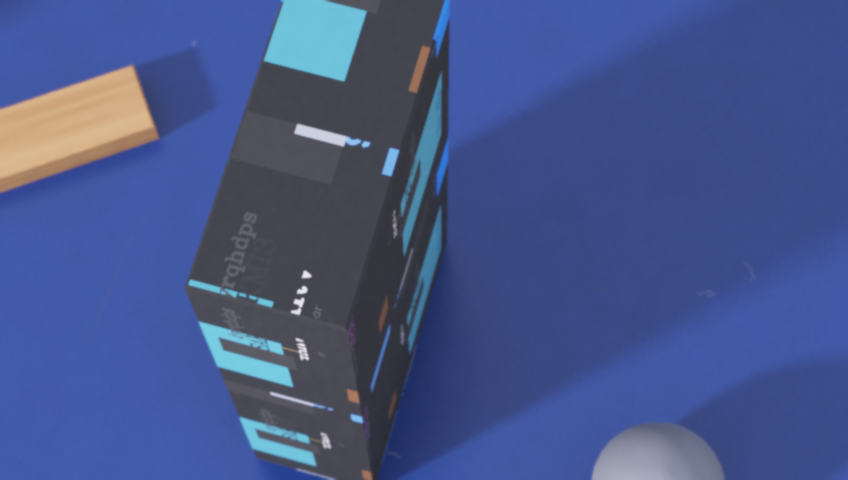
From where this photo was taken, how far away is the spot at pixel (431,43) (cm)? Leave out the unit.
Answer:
43.7
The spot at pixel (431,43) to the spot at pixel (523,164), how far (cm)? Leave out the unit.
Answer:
18.4
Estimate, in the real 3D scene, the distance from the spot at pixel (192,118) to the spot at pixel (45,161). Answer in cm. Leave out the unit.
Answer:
5.0
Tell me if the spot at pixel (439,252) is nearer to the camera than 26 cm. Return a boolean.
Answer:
False
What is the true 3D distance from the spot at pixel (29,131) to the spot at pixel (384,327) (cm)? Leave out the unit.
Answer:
17.8
